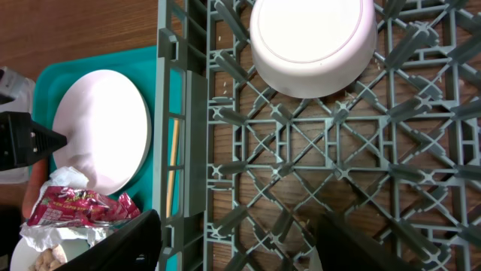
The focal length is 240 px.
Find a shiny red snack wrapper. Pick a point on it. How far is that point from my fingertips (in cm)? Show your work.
Where the fingertips would meet: at (237, 224), depth ≈ 9.5 cm
Shiny red snack wrapper: at (71, 207), depth ≈ 32.6 cm
Ahead = object depth − fingertip depth = 32.6 − 9.5 = 23.1 cm
Right of the fingertips ≈ -22.6 cm
Down from the fingertips ≈ 6.4 cm
Distance = √(ahead² + right² + down²) = √(23.1² + (-22.6)² + 6.4²) = 32.9 cm
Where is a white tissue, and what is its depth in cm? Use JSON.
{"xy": [43, 236], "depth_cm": 31.4}
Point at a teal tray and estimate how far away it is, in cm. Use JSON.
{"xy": [132, 62], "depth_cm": 36.7}
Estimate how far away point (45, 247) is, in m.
0.315
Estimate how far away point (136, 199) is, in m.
0.347
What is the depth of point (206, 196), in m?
0.296
